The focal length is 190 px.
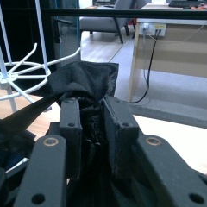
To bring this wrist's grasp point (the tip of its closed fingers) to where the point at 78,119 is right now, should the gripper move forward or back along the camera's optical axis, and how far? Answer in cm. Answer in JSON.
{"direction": "back", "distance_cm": 3.1}

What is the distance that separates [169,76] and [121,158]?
85.92 inches

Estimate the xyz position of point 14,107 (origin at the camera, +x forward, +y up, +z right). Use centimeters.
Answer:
(21.9, -0.5, -10.9)

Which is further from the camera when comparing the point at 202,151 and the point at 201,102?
the point at 201,102

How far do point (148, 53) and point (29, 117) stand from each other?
1392 millimetres

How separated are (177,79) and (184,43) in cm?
80.3

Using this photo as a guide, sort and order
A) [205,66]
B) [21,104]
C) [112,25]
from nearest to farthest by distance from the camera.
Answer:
[21,104], [205,66], [112,25]

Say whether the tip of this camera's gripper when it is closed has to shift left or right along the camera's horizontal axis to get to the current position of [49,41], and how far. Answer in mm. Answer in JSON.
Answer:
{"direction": "left", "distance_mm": 398}

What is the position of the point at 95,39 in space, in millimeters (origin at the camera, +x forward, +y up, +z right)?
(3341, 1142, -155)

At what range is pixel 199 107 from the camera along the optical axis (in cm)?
164.2

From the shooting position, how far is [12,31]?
1.263 m

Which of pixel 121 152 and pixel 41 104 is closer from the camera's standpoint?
pixel 121 152

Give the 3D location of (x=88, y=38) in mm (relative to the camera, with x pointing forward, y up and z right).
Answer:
(3417, 1190, -284)

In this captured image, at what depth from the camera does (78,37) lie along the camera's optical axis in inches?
79.36

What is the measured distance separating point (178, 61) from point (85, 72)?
1.393 m

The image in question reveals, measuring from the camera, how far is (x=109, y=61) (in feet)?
8.072

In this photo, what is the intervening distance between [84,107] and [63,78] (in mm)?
30

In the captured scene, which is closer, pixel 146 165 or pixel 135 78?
pixel 146 165

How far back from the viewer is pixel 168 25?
126.2 centimetres

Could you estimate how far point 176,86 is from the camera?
6.338ft

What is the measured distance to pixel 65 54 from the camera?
1.701 m

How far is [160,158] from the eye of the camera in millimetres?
64

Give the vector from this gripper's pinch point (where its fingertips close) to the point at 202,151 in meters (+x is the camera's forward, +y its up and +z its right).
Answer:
(0.279, -0.086, 0.196)

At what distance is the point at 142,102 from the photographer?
1695 millimetres

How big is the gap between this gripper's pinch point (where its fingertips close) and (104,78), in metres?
0.025

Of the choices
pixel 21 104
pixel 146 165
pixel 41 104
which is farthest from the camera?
pixel 21 104
